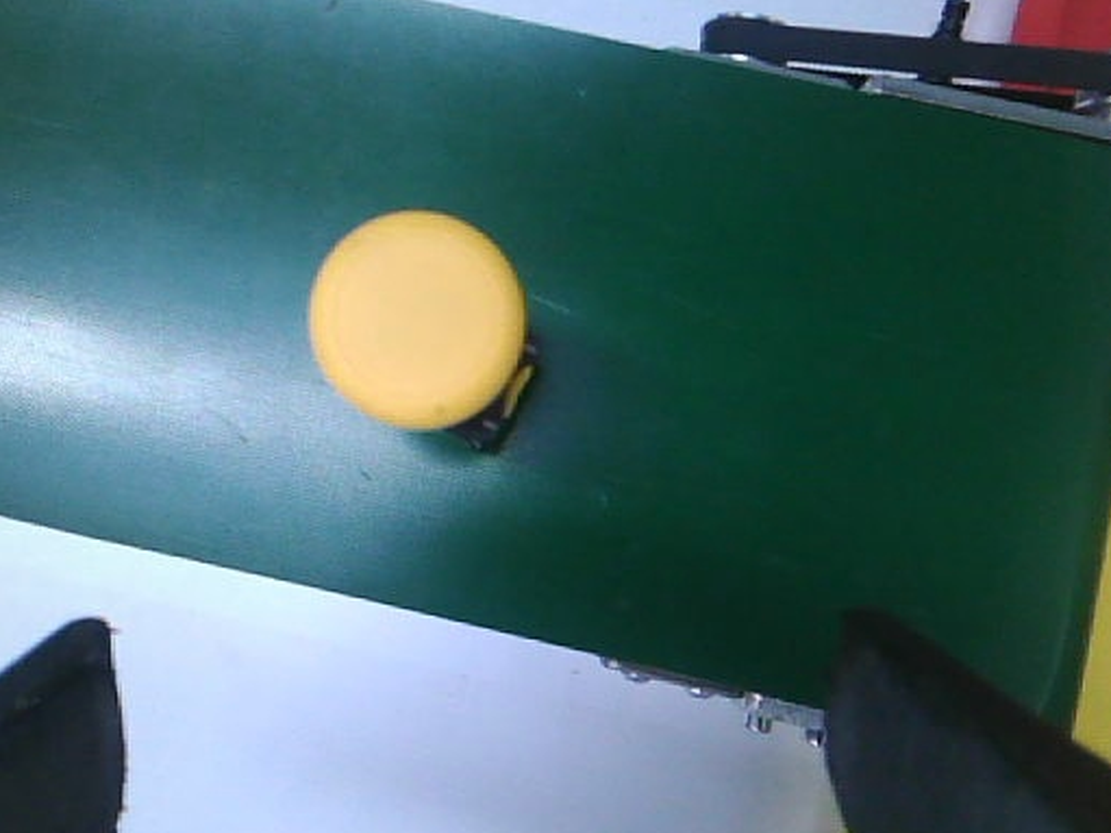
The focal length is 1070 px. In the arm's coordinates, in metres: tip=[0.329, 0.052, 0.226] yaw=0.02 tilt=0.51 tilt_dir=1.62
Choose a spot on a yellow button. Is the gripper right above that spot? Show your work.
Yellow button: pixel (418, 305)
Spot straight below the gripper: (512, 627)
Gap right in the image ≈ -0.014 m
Gap up in the image ≈ 0.058 m
Image right, in the arm's axes = (cos(yaw), sin(yaw)) = (cos(0.02), sin(0.02)) = (1.000, 0.020)
Image up, in the arm's axes = (-sin(yaw), cos(yaw)) = (-0.020, 1.000)
Move = gap right · image right + gap up · image up = -0.014 · (1.000, 0.020) + 0.058 · (-0.020, 1.000) = (-0.015, 0.058) m
New position = tip + move = (0.329, 0.052) + (-0.015, 0.058) = (0.314, 0.110) m
Distance to move = √((-0.015)² + 0.058²) = 0.060 m
Lined up (within 0.02 m)? 0.060 ≥ 0.02, so no
